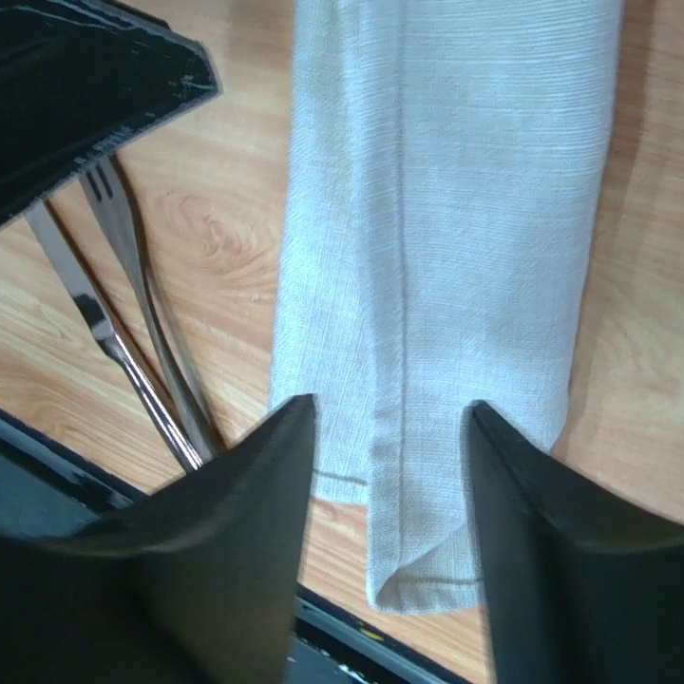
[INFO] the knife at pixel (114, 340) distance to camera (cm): 27.8
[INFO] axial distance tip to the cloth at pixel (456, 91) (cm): 6.3
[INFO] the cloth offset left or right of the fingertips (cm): 1.7 right
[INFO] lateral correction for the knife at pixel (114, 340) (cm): 12.6 left
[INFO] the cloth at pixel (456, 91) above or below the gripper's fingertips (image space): above
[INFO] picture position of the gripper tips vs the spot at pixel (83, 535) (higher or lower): higher
